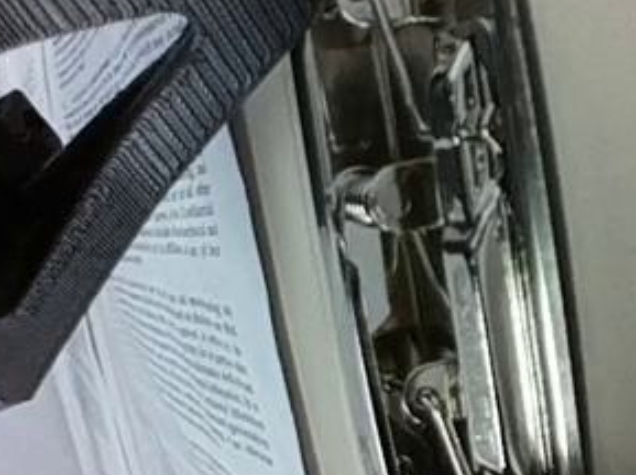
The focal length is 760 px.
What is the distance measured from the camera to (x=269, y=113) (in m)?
0.132

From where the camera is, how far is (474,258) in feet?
0.273

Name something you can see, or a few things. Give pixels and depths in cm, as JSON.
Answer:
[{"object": "clip", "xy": [472, 245], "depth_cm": 8.3}]

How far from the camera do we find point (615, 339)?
0.229 feet

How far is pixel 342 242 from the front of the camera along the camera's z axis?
96mm

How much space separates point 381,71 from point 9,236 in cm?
6.7

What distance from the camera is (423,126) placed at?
3.36 inches

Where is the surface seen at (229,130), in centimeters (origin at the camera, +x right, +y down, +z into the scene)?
(-1.7, -2.1, 14.7)

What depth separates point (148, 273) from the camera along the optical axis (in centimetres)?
21.8

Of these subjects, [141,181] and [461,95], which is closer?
[461,95]

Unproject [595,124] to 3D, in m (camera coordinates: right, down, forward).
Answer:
(0.025, -0.010, 0.066)

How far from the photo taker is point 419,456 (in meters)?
0.097

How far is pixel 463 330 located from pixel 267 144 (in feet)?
0.200

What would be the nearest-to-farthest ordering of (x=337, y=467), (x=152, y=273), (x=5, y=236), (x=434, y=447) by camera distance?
(x=434, y=447)
(x=5, y=236)
(x=337, y=467)
(x=152, y=273)

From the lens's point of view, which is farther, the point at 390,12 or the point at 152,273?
the point at 152,273

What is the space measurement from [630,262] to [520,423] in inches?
1.06

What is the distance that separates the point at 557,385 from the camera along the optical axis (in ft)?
0.257

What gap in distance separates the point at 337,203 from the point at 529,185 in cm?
2.9
